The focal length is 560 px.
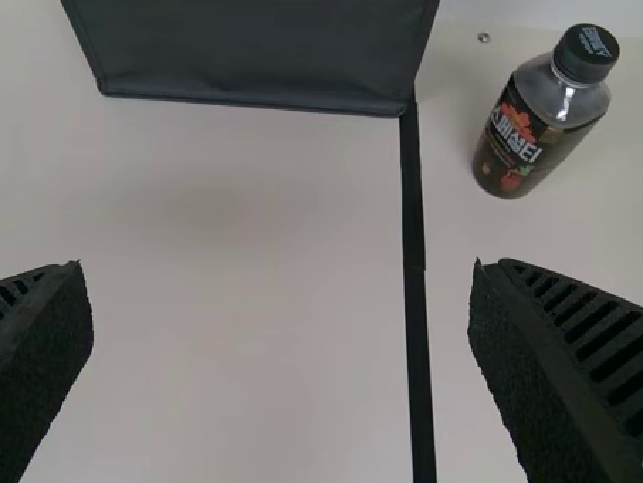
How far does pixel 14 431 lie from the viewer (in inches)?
3.28

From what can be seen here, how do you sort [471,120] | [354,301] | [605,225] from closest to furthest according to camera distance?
[354,301]
[605,225]
[471,120]

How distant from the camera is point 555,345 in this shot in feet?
0.276

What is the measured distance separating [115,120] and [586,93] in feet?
1.301

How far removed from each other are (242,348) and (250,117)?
220 mm

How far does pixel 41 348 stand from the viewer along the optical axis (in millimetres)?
93

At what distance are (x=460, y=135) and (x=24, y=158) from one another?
40.0 centimetres

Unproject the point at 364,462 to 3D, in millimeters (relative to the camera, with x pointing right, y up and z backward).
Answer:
(31, -161, -405)

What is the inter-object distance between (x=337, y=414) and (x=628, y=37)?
1.683 feet

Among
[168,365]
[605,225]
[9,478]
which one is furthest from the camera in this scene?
[605,225]

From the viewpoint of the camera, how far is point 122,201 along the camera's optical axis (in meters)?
0.480

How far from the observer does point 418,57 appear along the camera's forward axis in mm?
474

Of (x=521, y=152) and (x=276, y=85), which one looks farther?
(x=276, y=85)

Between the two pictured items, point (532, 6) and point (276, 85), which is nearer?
point (276, 85)

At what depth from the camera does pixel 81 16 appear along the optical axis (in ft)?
1.462

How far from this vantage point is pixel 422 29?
0.445m

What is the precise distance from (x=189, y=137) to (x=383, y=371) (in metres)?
0.271

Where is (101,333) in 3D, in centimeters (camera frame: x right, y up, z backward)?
(-17.0, -7.1, -43.0)

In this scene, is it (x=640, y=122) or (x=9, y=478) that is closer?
(x=9, y=478)

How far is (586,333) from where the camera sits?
86mm

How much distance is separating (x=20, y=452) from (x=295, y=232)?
0.397m

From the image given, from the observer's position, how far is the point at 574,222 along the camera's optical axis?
0.503 meters

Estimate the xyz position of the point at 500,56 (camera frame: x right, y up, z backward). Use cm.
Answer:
(18.7, 19.3, -57.9)
